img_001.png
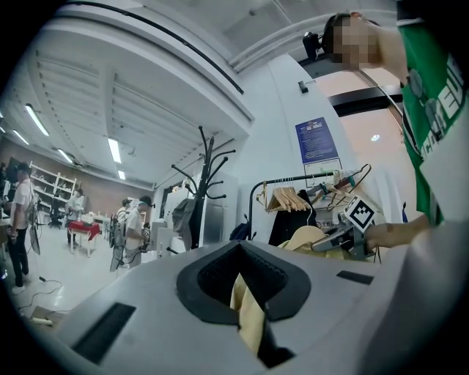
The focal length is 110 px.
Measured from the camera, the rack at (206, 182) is 59 centimeters away.
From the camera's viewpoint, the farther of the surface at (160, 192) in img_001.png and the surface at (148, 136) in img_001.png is the surface at (160, 192) in img_001.png.
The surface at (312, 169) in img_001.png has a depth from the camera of 79 centimeters.
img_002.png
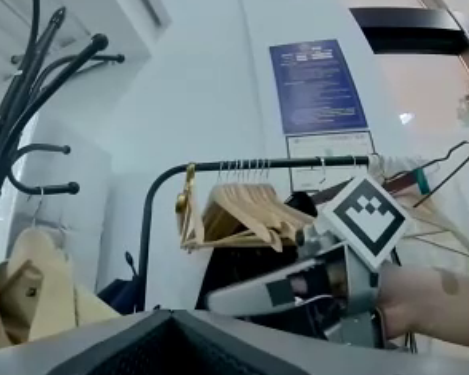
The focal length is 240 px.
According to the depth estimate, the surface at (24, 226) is 46 centimeters from the camera.
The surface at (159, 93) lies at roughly 107 centimeters from the camera.
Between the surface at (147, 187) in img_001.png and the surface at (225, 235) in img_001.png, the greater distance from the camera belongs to the surface at (147, 187) in img_001.png.
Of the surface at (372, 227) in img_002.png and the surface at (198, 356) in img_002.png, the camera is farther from the surface at (372, 227) in img_002.png.
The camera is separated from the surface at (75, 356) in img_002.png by 5 centimeters.
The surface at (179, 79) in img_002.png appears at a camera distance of 108 centimeters.
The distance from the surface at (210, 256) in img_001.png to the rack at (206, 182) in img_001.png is 54 centimeters.
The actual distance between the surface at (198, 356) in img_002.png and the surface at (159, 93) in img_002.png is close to 117 centimeters.
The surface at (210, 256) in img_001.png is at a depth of 7 centimeters.
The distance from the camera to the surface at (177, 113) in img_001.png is 138 centimeters.
